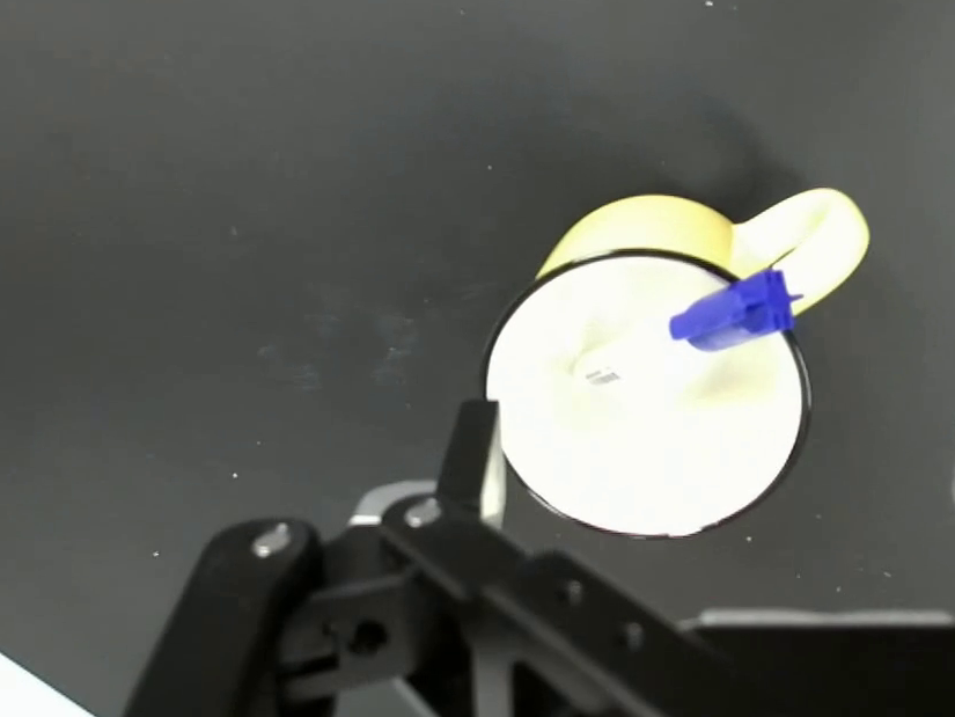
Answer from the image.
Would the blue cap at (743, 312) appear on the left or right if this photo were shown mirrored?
Left.
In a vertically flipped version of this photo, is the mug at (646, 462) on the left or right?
Right.
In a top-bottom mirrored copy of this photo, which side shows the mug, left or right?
Right.
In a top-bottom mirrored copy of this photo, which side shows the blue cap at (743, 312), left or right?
Right.
